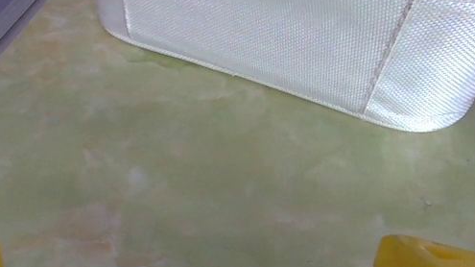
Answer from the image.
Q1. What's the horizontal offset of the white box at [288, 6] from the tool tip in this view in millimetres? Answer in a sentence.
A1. The lateral move that lines the hand up with the white box at [288, 6] is 47 millimeters right.

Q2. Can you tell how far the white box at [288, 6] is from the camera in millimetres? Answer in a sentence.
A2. The camera is separated from the white box at [288, 6] by 178 millimeters.

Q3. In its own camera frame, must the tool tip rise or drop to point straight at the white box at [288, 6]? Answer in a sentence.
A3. In my own camera frame, to point at the white box at [288, 6] I have to go up.

